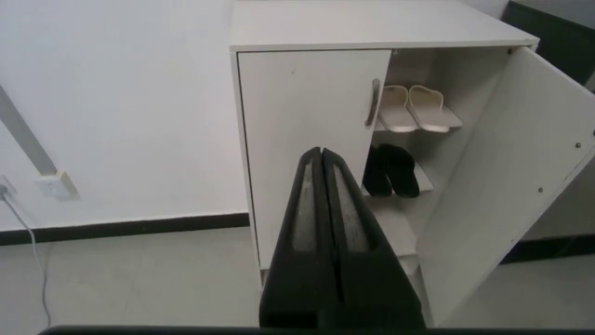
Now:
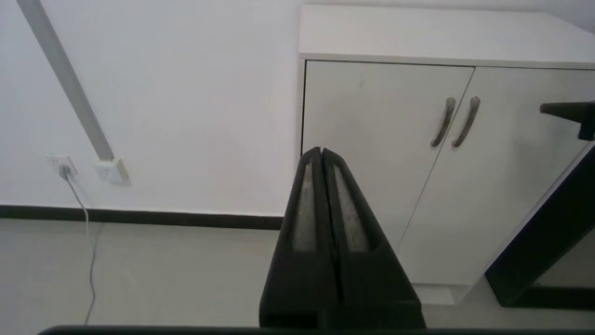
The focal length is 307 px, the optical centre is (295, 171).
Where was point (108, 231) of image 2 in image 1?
[59, 250]
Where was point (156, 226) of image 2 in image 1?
[113, 238]
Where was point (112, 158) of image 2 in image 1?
[54, 172]
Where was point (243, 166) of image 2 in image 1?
[196, 166]
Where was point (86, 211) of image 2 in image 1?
[32, 232]
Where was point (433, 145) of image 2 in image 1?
[367, 124]
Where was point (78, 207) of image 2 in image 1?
[22, 229]
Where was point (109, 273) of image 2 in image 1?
[64, 293]
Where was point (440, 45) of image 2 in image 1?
[362, 31]
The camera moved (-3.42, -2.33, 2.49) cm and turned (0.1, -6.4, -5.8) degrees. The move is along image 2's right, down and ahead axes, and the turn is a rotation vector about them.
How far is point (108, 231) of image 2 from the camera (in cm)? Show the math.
In image 1: (59, 250)
Lens distortion: small
Corrected for the turn = (59, 250) rotated by (-0.1, 6.4, 5.8) degrees = (103, 224)
Disparity in y = 224 − 231 = -7 px, too small to triangulate
Estimated depth ≈ 116.3 cm
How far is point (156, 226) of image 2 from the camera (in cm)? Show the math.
In image 1: (113, 238)
Lens distortion: small
Corrected for the turn = (113, 238) rotated by (-0.1, 6.4, 5.8) degrees = (151, 219)
Disparity in y = 219 − 226 = -7 px, too small to triangulate
Estimated depth ≈ 117.8 cm
